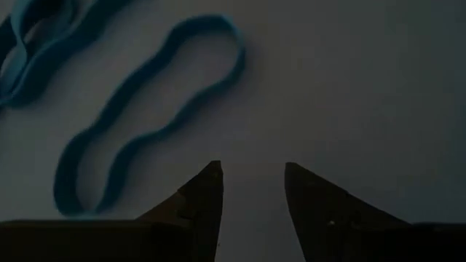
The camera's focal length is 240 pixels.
Query: How big is the sideways gap from the hand to the blue strip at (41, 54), and which way? Answer in cm.
Result: Left 14.4 cm
Query: Please estimate how far the blue strip lies ahead of the gripper tips along its pointing axis. Answer in cm.
Result: 7.2 cm
Query: What vertical offset, in the gripper frame, lies between the blue strip and the gripper's approach axis? Answer in cm.
Result: Up 5.1 cm
